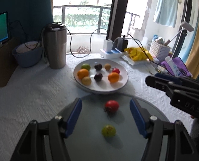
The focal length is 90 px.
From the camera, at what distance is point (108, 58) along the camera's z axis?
0.43 metres

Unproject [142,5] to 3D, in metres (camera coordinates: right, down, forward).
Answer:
(0.961, -1.733, 1.412)

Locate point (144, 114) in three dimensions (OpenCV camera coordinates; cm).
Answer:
(4.4, 3.4, 7.7)

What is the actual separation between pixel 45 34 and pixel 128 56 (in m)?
0.38

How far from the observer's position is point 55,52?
0.28 metres

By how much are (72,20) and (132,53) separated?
1.66 m

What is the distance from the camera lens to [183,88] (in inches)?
3.15

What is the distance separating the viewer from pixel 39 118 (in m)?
0.17

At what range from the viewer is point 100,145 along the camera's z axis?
0.490 ft

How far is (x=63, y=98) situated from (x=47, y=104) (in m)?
0.05

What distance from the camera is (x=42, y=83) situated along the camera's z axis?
26.2 centimetres

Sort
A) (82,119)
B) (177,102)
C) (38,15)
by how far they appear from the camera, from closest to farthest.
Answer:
(177,102) → (82,119) → (38,15)

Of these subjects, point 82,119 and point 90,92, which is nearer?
point 82,119

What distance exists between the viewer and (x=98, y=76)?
28.0cm

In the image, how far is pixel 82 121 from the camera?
0.19 meters

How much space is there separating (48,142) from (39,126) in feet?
0.39
